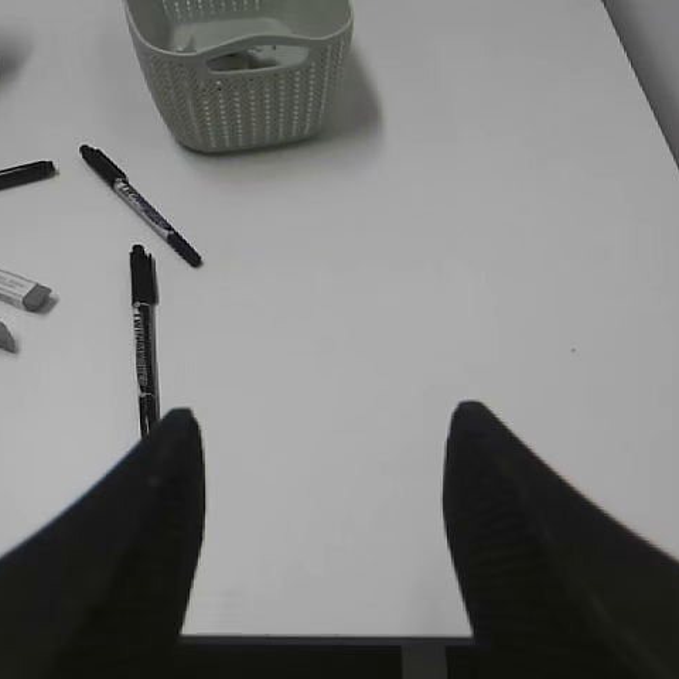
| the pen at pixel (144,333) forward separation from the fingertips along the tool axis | 27 cm. |
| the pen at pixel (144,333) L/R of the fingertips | Left. |
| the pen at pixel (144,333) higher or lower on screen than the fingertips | Higher. |
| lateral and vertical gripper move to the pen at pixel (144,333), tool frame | Left by 10 cm / down by 11 cm. |
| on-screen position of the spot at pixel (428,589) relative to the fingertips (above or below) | Below. |
